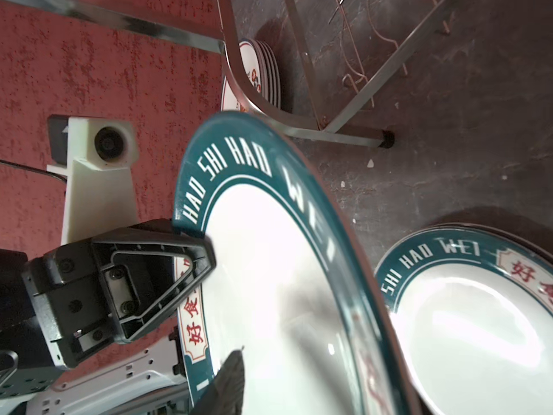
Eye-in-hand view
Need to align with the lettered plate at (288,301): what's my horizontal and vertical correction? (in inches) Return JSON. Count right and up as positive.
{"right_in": -0.3, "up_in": 0.1}
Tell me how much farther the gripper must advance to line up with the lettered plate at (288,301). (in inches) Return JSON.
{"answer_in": 1.0}
